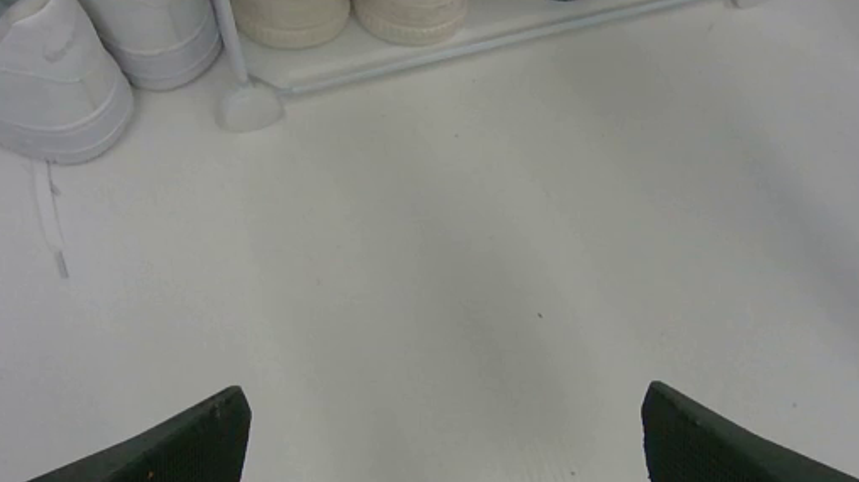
If you faced the camera, which of your ears, right or left, would be farther from the shoe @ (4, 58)?
left

Hand placement for shoving the shoe away from the gripper: left or right side of it, from the camera's view?
right

